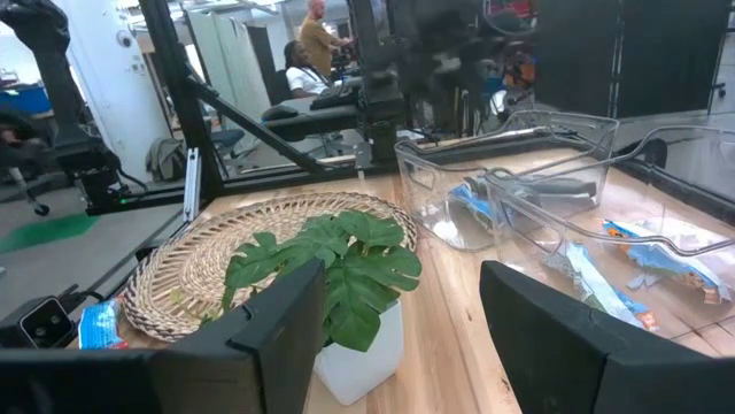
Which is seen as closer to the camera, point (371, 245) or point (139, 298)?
point (371, 245)

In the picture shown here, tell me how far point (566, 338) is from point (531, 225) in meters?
0.300

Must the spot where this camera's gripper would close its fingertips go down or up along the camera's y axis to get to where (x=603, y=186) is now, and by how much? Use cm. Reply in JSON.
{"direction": "up", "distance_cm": 5.2}

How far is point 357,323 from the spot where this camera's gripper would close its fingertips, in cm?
10.8

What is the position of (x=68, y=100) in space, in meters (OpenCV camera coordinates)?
(-0.581, -0.209, 0.713)

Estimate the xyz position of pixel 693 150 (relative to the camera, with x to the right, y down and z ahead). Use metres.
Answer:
(0.478, -0.087, 0.546)

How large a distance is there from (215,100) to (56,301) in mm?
450

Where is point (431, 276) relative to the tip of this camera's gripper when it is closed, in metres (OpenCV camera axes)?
(0.057, 0.055, 0.298)

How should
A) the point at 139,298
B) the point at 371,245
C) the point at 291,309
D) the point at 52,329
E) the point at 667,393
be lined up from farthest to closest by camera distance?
1. the point at 139,298
2. the point at 52,329
3. the point at 371,245
4. the point at 291,309
5. the point at 667,393

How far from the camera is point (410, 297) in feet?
1.247

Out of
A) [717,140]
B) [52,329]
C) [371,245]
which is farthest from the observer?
[717,140]

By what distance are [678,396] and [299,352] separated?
0.209 feet

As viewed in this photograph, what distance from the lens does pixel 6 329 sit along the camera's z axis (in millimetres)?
346

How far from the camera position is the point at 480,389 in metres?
0.270

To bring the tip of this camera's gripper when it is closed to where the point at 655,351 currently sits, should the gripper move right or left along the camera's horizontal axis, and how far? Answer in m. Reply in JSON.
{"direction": "right", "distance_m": 0.035}

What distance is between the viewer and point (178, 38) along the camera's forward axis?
2.220 ft

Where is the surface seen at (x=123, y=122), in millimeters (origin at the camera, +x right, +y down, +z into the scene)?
(-2353, -827, 3540)

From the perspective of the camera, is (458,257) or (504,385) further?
(458,257)

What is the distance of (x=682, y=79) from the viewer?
4.273m

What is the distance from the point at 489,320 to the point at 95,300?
0.530 meters

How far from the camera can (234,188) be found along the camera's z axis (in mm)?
785

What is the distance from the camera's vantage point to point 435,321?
34.2 cm

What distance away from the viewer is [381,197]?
644mm

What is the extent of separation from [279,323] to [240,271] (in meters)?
0.234

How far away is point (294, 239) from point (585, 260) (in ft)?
0.871

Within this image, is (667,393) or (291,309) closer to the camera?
(667,393)

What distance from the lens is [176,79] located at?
69.7 cm
